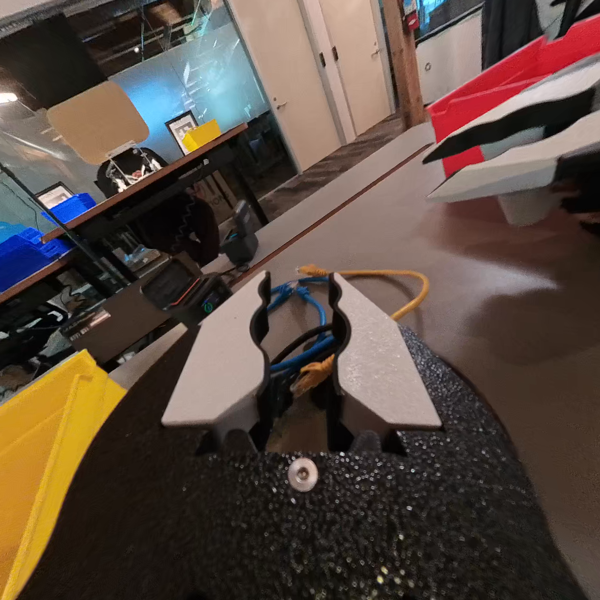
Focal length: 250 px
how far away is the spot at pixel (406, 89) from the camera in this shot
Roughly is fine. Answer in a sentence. From where the picture was taken, the spot at pixel (406, 89) is about 290 cm away.
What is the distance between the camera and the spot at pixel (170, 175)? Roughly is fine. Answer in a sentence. The z-distance from the camera to the spot at pixel (170, 175) is 143 cm.
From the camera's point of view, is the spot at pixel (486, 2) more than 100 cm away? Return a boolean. true
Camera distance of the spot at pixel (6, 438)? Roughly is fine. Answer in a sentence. The camera depth at the spot at pixel (6, 438) is 19 cm.
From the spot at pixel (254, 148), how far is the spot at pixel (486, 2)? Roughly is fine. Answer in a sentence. The real-world distance between the spot at pixel (254, 148) and the spot at pixel (486, 2) is approximately 283 cm.
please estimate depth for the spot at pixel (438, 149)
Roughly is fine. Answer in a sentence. The range from the camera to the spot at pixel (438, 149) is 20 cm.
